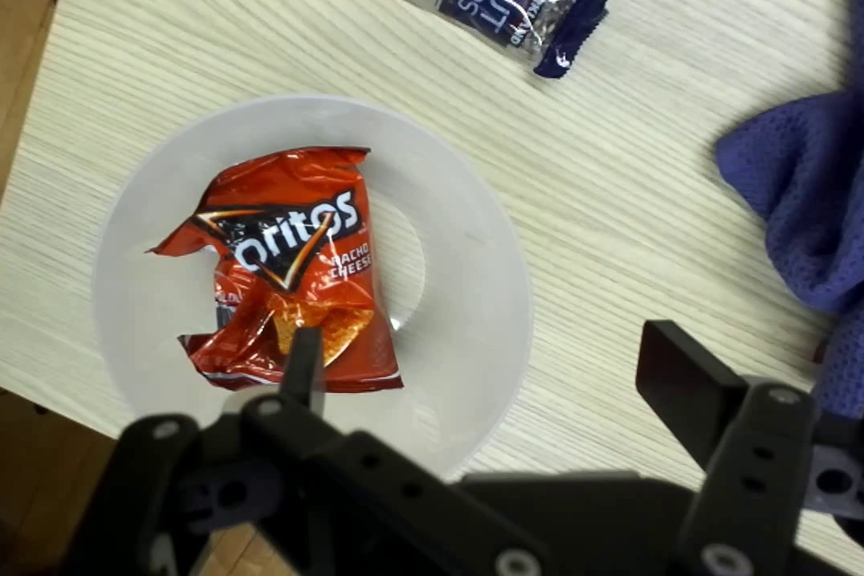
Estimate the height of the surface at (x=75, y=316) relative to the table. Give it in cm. 0.0
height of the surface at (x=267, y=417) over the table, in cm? 23.7
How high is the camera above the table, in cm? 33.1
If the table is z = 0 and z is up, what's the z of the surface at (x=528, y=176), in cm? 0.0
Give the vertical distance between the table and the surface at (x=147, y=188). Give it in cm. 8.0
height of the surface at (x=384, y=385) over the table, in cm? 3.2
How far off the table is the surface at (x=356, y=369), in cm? 4.4
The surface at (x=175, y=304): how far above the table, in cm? 4.7
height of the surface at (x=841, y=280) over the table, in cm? 5.2
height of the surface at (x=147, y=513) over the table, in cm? 26.3
